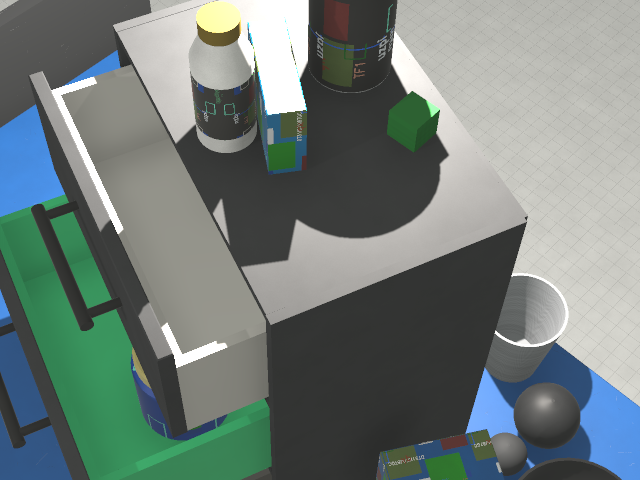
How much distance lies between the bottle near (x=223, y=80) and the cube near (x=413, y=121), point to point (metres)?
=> 0.146 meters
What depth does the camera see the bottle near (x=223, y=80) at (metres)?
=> 0.777 meters
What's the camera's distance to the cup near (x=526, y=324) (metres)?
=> 1.208 meters
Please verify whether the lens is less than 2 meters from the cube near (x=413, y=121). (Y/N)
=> Y
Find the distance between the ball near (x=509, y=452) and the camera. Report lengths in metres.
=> 1.107 meters
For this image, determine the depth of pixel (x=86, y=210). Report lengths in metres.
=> 0.842 meters
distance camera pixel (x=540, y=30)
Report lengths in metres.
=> 2.734 meters
